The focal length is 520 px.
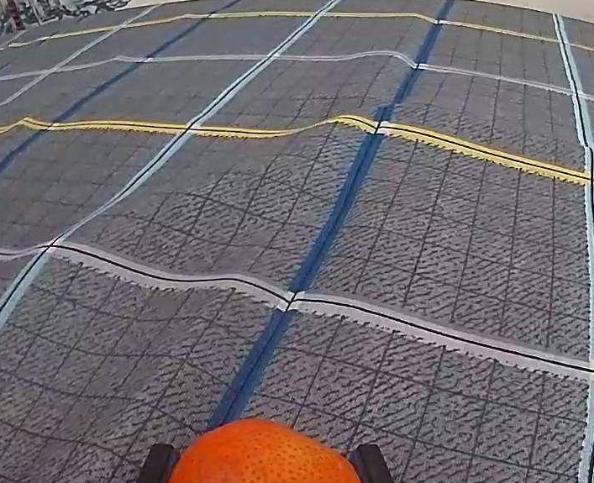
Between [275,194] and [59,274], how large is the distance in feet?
0.309

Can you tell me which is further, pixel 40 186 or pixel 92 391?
pixel 40 186

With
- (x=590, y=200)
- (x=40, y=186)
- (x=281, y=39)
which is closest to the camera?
(x=590, y=200)

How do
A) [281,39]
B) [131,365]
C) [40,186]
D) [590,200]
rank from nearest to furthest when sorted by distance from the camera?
[131,365] < [590,200] < [40,186] < [281,39]

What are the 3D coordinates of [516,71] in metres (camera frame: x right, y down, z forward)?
(0.145, -0.116, 0.310)

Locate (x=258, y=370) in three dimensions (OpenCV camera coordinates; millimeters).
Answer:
(-11, 38, 150)

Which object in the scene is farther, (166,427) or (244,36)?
(244,36)

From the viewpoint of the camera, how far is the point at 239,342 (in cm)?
15.9

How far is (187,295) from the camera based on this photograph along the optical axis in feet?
0.578

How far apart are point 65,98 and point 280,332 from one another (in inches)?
10.95

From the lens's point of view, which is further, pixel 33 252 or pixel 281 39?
pixel 281 39

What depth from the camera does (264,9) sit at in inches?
17.86

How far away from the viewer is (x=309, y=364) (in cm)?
15.0

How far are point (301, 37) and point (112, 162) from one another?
194 mm

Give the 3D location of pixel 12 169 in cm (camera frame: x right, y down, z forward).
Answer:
(-16.5, -4.8, 27.0)

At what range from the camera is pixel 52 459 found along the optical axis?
130 millimetres

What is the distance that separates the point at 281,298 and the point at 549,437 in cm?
9.6

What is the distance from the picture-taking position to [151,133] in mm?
275

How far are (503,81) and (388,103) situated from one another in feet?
0.282

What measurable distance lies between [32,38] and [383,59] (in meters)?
0.446

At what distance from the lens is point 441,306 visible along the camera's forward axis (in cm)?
16.3

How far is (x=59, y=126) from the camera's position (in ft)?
0.995

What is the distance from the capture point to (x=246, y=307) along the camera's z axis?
0.557 feet
